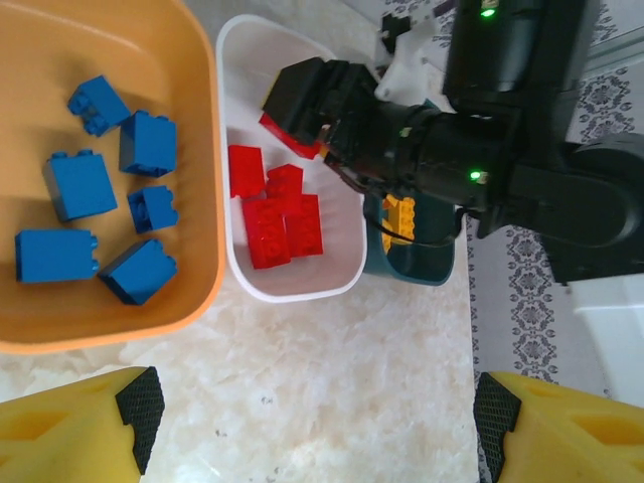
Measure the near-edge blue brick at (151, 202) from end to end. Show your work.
Physical size ≈ 3.2 cm
Opposite edges: (148, 187), (158, 229)
Size in the image = √((158 - 148)² + (229 - 187)²) = 43 px
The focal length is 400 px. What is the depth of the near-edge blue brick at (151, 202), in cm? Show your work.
Depth = focal length × physical size / size in the image = 400 × 3.2 / 43 = 29.8 cm
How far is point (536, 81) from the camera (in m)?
0.20
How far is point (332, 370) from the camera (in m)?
0.45
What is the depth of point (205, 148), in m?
0.30
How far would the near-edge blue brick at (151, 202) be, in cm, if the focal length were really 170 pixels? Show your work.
Depth = focal length × physical size / size in the image = 170 × 3.2 / 43 = 12.7 cm
